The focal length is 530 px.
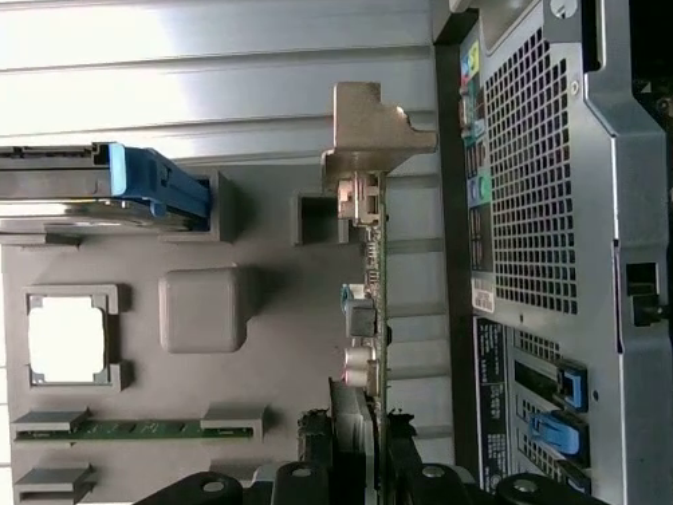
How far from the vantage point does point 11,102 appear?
325mm

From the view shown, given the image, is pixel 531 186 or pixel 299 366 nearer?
pixel 531 186

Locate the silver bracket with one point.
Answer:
(369, 139)

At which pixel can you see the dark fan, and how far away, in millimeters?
(351, 414), 140 millimeters

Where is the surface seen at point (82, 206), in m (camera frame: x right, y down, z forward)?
(-0.085, -0.015, 0.176)

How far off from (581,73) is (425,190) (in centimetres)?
15.5

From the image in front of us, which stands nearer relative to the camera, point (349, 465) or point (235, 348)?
point (349, 465)

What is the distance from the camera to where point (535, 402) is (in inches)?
11.00

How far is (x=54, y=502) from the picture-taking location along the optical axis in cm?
29.2

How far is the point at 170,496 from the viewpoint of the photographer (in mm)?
92

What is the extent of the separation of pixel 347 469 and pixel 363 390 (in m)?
0.029

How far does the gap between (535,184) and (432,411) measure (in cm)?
17.0

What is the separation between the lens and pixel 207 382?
1.053ft

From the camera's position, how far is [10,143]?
1.065 feet

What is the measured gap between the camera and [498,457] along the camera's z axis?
0.315 meters

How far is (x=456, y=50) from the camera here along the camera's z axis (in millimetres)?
314

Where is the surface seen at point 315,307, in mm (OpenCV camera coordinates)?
(-13, 34, 325)

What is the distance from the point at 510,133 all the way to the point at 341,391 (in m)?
0.158

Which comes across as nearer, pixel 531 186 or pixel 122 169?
pixel 122 169
